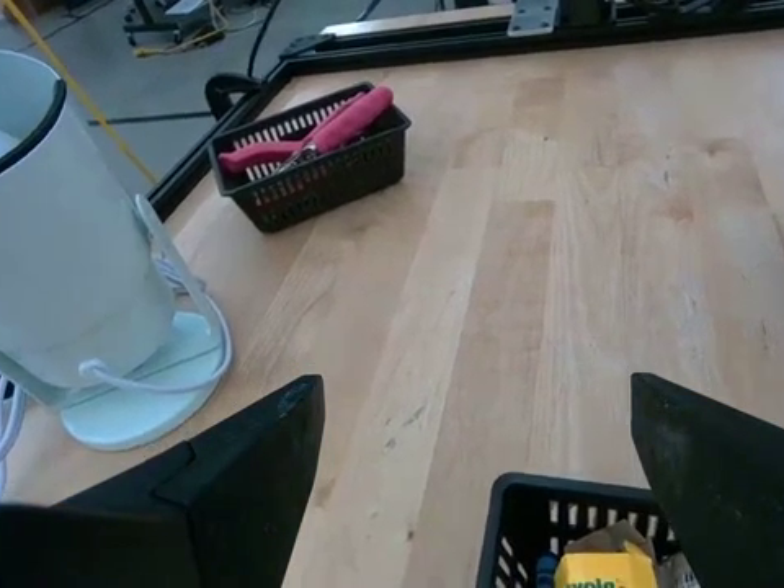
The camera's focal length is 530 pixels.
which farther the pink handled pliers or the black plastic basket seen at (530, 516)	the pink handled pliers
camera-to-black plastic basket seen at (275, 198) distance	422 millimetres
